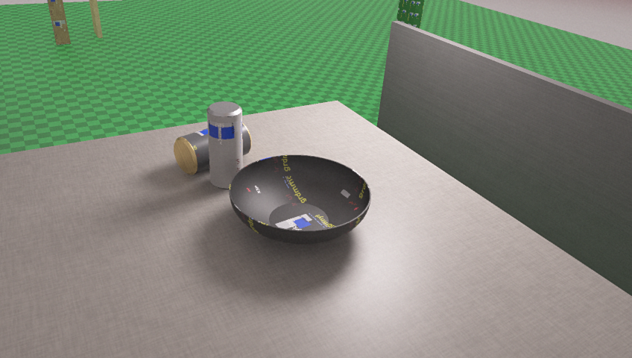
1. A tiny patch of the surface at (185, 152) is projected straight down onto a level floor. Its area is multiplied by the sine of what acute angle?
0 deg.
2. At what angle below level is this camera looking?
31 deg.
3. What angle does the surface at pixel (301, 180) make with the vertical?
52 deg.
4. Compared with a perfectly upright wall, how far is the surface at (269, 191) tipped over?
60 deg.
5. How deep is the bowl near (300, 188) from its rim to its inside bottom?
55 mm.
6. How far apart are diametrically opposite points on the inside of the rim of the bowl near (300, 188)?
200 mm.
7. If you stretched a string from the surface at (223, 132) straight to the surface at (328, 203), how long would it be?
194 mm.
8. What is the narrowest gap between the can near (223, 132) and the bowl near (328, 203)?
31 mm.
